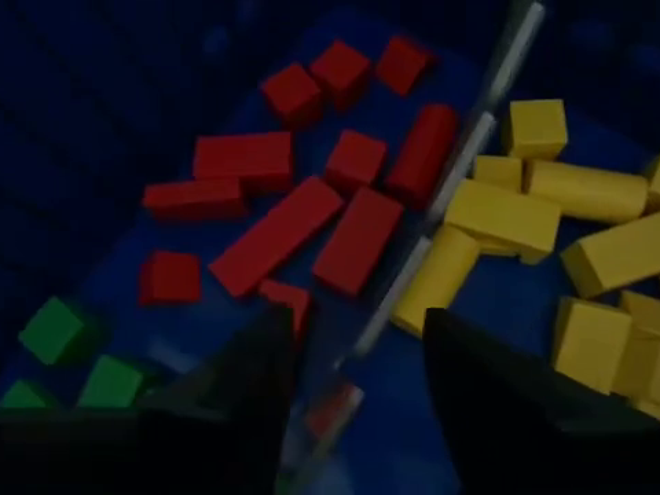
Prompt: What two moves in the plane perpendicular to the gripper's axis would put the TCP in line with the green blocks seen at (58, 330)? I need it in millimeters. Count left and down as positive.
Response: 163, 82

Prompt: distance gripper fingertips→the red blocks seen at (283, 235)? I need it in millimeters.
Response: 168

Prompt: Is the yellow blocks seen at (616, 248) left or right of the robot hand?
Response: right

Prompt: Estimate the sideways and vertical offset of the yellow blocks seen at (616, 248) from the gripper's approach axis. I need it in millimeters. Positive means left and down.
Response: -149, 26

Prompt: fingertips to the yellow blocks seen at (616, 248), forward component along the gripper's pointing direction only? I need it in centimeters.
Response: 12.4

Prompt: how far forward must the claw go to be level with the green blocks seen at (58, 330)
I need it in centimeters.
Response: 13.2

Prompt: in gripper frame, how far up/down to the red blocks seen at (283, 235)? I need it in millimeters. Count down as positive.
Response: 33

